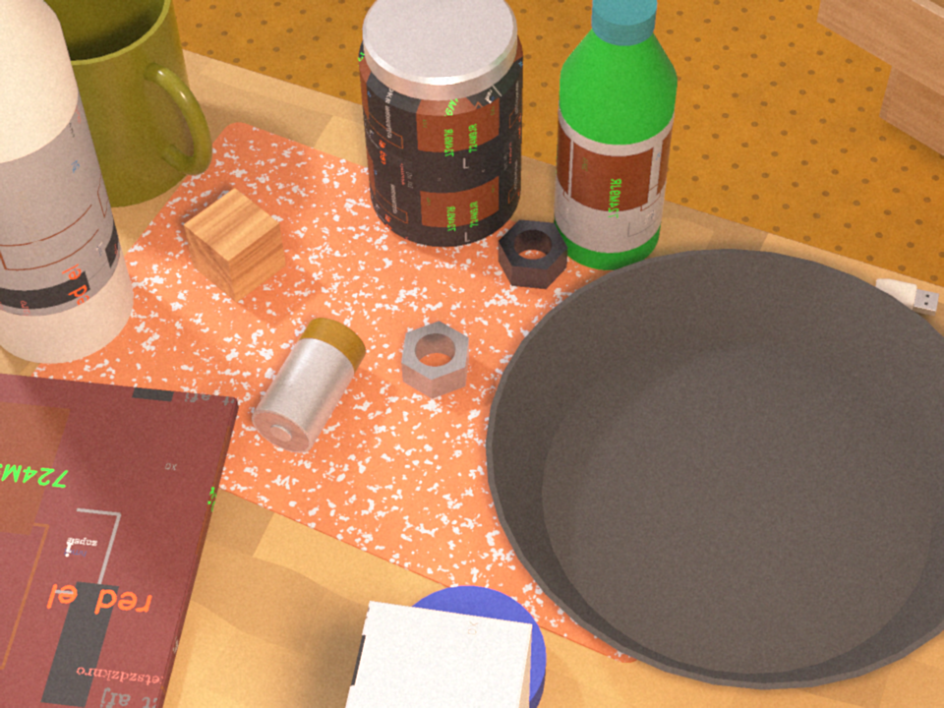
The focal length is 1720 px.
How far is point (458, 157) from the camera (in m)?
0.861
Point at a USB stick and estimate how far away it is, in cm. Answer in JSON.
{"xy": [911, 295], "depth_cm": 89.1}
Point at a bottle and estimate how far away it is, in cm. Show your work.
Position in the image: (614, 138)
Opposite edges: (558, 131), (671, 137)
Size in pixels = sqrt((671 - 558)^2 + (137 - 131)^2) = 113 px
Actual size: about 5.6 cm
Distance from the camera = focal length * actual size / size in pixels = 1720 * 5.6 / 113 = 85.2 cm
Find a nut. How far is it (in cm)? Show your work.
Position in the image: (536, 241)
Opposite edges: (498, 251), (566, 257)
Size in pixels = sqrt((566 - 498)^2 + (257 - 251)^2) = 68 px
Actual size: about 3.6 cm
Distance from the camera = focal length * actual size / size in pixels = 1720 * 3.6 / 68 = 91.1 cm
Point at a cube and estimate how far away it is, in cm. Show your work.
Position in the image: (235, 245)
Opposite edges: (207, 207), (264, 282)
Size in pixels = sqrt((264 - 207)^2 + (282 - 207)^2) = 94 px
Actual size: about 4.9 cm
Distance from the camera = focal length * actual size / size in pixels = 1720 * 4.9 / 94 = 89.7 cm
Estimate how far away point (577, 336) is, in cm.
85.2
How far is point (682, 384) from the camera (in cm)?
86.4
